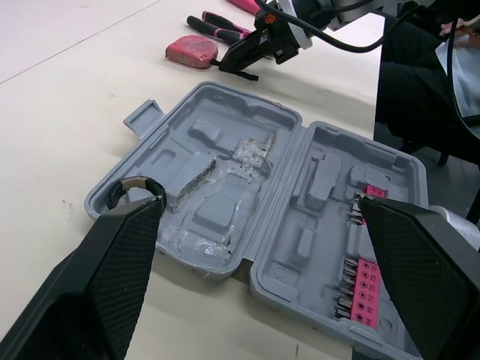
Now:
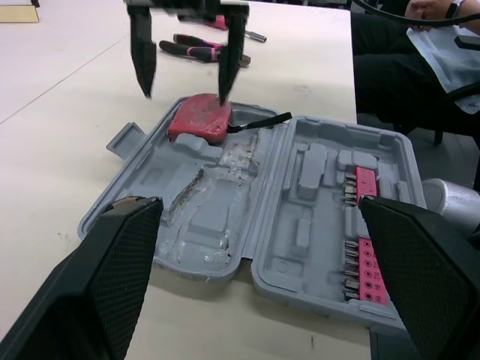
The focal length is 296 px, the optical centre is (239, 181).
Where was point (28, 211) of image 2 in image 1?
[35, 173]
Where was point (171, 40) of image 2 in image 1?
[199, 17]
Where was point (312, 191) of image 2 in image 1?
[320, 202]
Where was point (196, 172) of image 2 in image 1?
[209, 162]
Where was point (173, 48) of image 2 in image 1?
[201, 26]
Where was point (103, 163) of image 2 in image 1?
[116, 134]
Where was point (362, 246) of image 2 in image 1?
[361, 267]
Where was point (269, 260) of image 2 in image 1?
[269, 265]
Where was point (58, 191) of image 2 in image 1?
[67, 157]
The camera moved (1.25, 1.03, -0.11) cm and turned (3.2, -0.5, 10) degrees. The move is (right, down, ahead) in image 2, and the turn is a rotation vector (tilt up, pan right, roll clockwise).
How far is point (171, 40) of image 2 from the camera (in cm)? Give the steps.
In image 1: (199, 17)
Lens distortion: small
With the camera's turn undone = (199, 17) rotated by (-3.2, 0.5, -10) degrees = (177, 47)
Parallax in y = 47 - 40 = 7 px, too small to triangulate
Depth: about 51.5 cm
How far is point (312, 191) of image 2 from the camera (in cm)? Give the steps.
In image 1: (320, 202)
Lens distortion: small
With the camera's turn undone = (320, 202) rotated by (-3.2, 0.5, -10) degrees = (327, 204)
Parallax in x = 327 - 312 = 15 px
Pixels from centre = 327 - 239 = 88 px
Depth = (focal length * move right - pixels from centre * move ahead) / parallax = (296 * 1.25 - 88 * (-0.11)) / 15 = (370 - (-9.68)) / 15 = 379.68 / 15 = 25.3 cm
